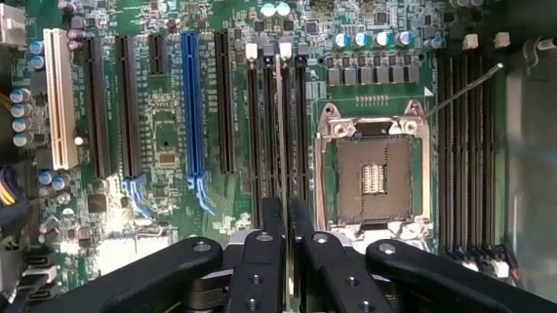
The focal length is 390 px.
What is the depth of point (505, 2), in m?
0.252
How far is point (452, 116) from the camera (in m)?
0.256
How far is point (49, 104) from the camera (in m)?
0.232
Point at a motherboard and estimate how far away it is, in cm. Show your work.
Position in the image: (188, 94)
Edge pixels: (14, 126), (502, 83)
Size in the image = √((502 - 14)² + (126 - 83)²) = 490 px
Physical size ≈ 31.8 cm
Distance = focal length · physical size / size in the image = 390 · 31.8 / 490 = 25.3 cm
